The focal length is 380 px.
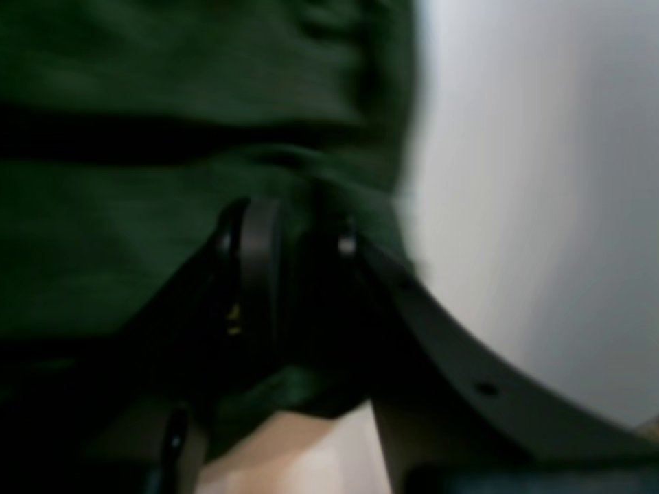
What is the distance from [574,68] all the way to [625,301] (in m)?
0.108

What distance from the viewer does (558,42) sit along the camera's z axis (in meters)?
0.174

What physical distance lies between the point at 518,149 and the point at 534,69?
0.119ft

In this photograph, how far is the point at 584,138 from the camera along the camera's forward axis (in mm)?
178

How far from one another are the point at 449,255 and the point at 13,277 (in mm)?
146

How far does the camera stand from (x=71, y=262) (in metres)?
0.097

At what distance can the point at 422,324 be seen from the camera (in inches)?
2.74

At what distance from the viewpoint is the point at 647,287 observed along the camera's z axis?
19.0 centimetres

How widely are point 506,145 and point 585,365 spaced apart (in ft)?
0.338

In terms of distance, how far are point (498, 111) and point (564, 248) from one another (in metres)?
0.066

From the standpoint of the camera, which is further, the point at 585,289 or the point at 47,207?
the point at 585,289

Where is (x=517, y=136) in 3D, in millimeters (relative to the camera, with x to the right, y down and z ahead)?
(78, -47, 166)

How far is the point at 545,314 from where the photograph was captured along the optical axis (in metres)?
0.169

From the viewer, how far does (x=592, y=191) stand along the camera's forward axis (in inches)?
7.08

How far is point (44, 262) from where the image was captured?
0.096m

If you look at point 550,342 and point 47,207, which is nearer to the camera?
point 47,207

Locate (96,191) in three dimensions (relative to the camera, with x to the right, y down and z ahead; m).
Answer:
(-0.066, -0.016, 0.101)

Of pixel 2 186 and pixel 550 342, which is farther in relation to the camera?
pixel 550 342

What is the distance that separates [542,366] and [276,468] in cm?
11.9

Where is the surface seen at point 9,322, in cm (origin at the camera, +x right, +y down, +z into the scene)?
(-8.5, 2.0, 9.2)

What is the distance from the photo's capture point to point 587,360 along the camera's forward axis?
0.177m
